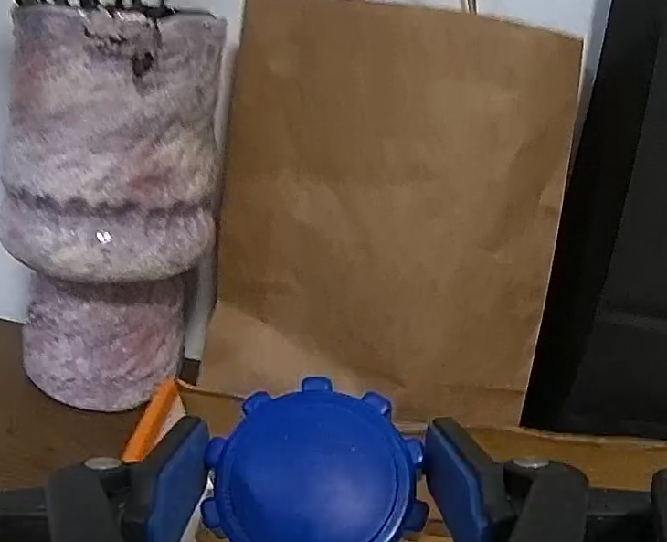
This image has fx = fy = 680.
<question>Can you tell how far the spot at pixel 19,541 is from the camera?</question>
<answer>92 mm.</answer>
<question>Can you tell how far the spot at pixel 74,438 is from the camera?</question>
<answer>377 mm.</answer>
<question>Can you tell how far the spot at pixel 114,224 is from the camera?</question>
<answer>351 mm.</answer>
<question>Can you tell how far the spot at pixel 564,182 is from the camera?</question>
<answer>386 mm.</answer>
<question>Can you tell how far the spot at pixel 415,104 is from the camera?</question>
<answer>377 mm.</answer>
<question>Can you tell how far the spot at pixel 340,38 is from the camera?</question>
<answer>378 mm.</answer>
